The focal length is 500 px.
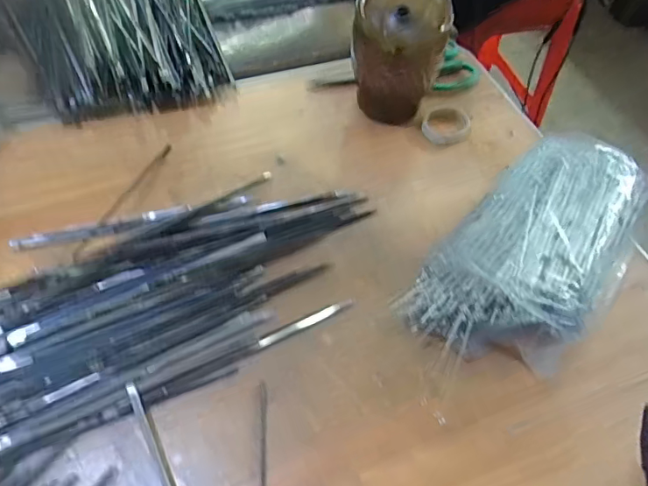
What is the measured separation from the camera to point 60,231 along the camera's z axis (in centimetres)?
40.9

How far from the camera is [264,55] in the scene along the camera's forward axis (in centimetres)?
53.8

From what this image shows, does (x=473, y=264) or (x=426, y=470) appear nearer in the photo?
(x=426, y=470)

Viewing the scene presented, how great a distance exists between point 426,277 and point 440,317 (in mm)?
36

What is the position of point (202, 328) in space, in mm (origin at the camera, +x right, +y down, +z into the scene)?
(-85, 60, 365)

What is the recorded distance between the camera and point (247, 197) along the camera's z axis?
1.428 ft

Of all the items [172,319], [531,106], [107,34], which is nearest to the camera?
[172,319]

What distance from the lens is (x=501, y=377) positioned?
34.7cm

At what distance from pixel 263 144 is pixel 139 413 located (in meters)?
0.253

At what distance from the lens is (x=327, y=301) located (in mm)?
383

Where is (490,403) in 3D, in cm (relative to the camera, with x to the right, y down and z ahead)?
(11.4, 10.9, 34.3)

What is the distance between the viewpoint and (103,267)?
0.374 metres

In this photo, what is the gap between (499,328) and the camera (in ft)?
1.115

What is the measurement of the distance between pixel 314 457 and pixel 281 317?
98 mm

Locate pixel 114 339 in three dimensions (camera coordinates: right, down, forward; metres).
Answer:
(-0.141, 0.065, 0.354)

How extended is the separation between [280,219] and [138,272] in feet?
0.379

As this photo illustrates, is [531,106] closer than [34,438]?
No

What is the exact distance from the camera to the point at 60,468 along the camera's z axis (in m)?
0.320

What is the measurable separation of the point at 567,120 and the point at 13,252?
5.164 feet

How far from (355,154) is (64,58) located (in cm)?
28.9

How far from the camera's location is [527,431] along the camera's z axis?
336mm

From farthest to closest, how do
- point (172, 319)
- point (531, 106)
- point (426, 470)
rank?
point (531, 106), point (172, 319), point (426, 470)

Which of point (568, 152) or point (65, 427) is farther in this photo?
point (568, 152)
